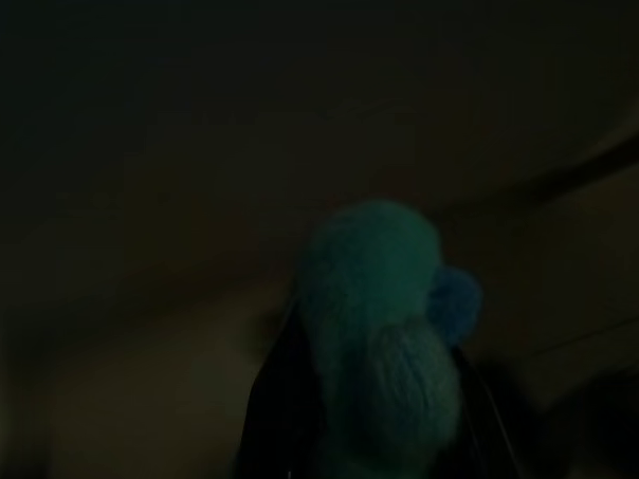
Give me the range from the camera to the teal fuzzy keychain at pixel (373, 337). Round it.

7 cm.

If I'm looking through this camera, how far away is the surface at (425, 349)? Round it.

6 cm.

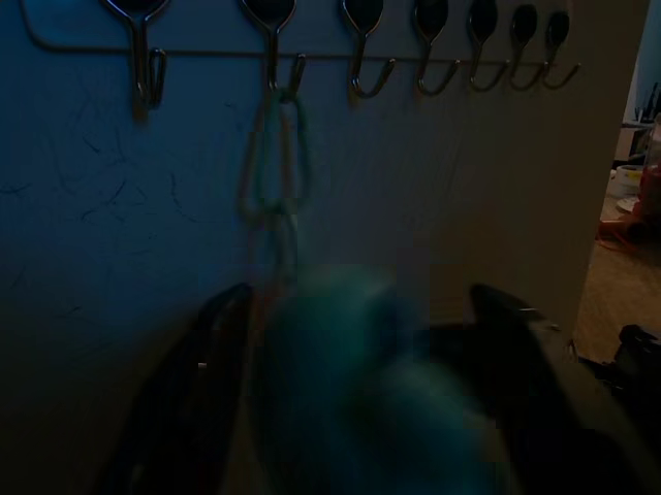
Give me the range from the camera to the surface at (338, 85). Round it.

14 cm.

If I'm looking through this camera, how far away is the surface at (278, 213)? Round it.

14 cm.

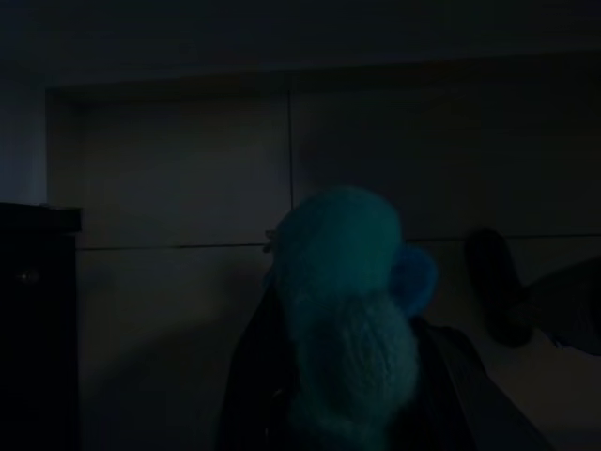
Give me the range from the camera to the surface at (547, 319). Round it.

40 cm.

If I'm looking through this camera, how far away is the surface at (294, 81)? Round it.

63 cm.

